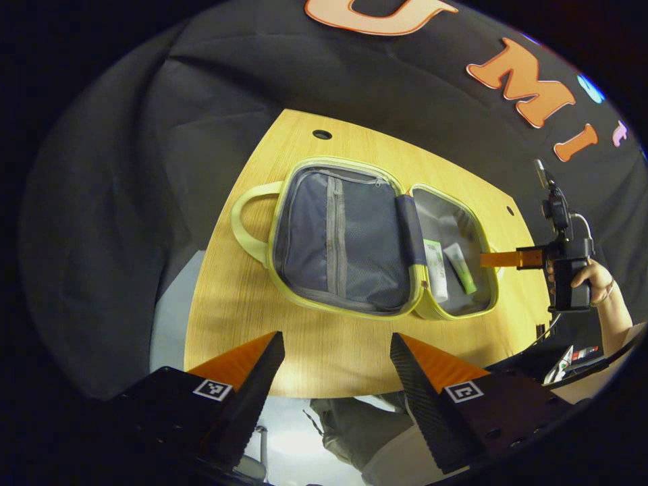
<question>What depth would a depth sensor at the camera report for the point at (357,353)?
[1] 27.8cm [2] 13.8cm</question>
<answer>1</answer>
<question>How far from the camera would you say the point at (365,332) is?
[1] 17.4cm [2] 29.9cm</question>
<answer>2</answer>
<question>Now find how far the point at (290,214) is from the point at (414,374).
[1] 29.1cm [2] 54.1cm</question>
<answer>1</answer>
<question>Give me the depth of the point at (184,267).
[1] 176.8cm [2] 29.6cm [3] 97.4cm [4] 53.7cm</question>
<answer>3</answer>
